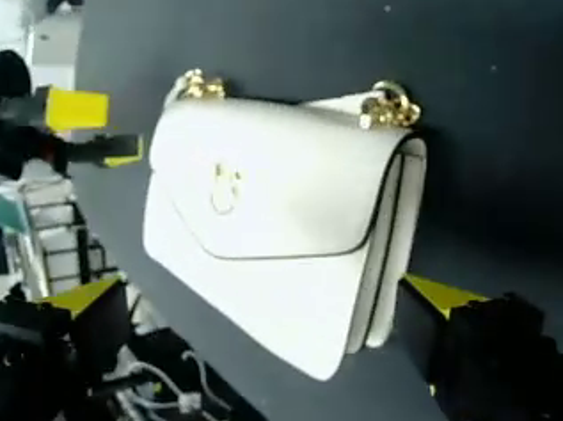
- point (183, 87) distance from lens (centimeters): 28.3
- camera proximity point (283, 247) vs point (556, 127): point (556, 127)
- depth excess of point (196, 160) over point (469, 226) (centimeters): 6.5
